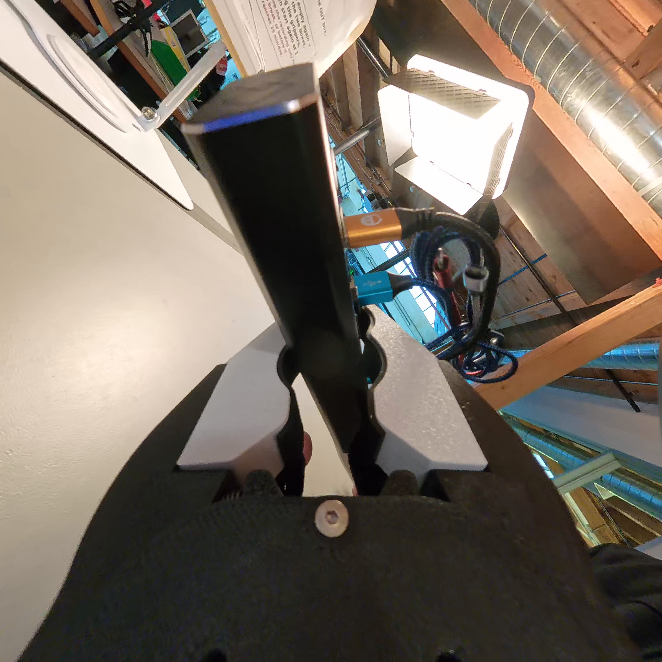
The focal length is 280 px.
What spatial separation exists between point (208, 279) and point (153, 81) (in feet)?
5.069

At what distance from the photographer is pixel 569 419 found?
3.447m

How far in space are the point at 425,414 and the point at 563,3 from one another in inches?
102.64

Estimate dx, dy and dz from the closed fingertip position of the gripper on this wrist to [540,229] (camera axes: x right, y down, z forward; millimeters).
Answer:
(1528, -729, 1877)

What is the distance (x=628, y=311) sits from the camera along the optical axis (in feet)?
5.342

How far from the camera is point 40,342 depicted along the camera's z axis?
0.355 feet

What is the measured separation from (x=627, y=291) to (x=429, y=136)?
101.02 inches

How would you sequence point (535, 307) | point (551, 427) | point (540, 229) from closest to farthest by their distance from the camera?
point (540, 229), point (551, 427), point (535, 307)

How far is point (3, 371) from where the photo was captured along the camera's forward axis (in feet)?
0.305

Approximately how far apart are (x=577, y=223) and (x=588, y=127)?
66.8 centimetres

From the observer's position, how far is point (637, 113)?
4.535 feet

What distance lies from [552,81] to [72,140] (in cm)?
237.2

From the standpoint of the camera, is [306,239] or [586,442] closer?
[306,239]

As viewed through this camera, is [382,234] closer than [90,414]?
Yes

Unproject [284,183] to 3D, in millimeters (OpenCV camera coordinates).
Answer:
(-9, -29, 55)

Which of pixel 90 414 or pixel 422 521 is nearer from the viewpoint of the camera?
pixel 422 521

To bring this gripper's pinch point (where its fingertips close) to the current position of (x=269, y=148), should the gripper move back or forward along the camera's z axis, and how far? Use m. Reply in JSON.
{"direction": "back", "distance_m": 0.102}

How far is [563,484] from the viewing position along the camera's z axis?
2548 millimetres

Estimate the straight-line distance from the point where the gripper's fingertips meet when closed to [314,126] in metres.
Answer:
0.105

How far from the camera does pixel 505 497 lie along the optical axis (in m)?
0.057

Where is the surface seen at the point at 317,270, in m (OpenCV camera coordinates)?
(-0.003, -0.015, 0.070)

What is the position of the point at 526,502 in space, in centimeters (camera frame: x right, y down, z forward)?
(4.0, 3.5, 5.6)

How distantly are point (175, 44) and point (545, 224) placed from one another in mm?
2670

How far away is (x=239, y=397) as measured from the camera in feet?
0.262

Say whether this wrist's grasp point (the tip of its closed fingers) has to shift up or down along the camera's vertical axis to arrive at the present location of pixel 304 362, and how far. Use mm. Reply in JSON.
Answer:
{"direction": "down", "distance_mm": 26}

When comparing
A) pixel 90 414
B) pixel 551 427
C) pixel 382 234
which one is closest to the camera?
pixel 382 234

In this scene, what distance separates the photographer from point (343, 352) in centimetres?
9.1
